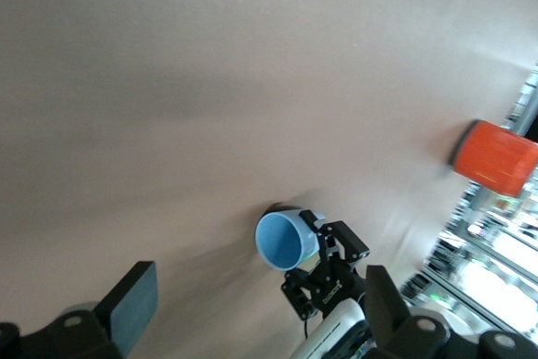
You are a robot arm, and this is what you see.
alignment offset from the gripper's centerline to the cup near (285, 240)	1.3 centimeters right, 9.9 centimeters down
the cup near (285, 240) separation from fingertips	36.0 centimeters
